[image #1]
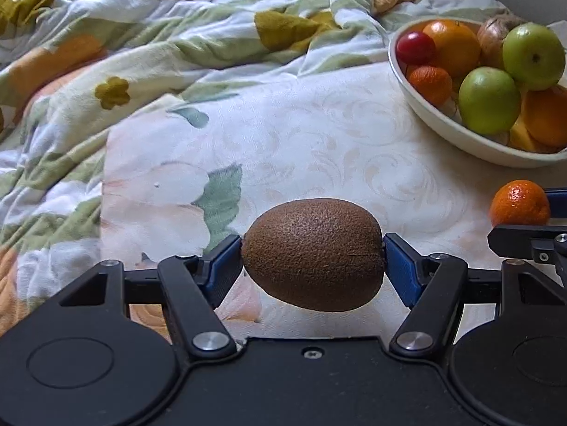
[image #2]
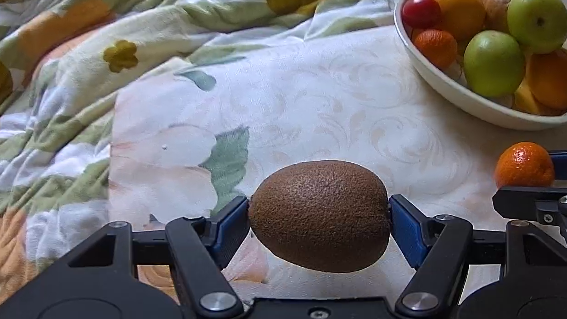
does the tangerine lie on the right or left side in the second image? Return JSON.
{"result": "right"}
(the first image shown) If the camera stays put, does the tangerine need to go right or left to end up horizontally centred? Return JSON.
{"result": "left"}
